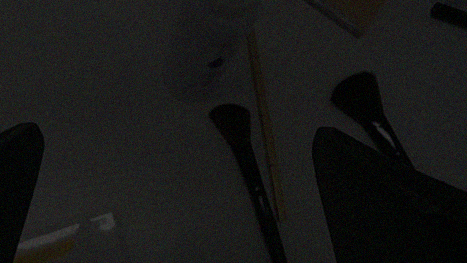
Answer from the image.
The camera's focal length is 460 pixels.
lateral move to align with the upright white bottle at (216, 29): Right by 1.7 cm
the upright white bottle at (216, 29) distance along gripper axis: 9.5 cm
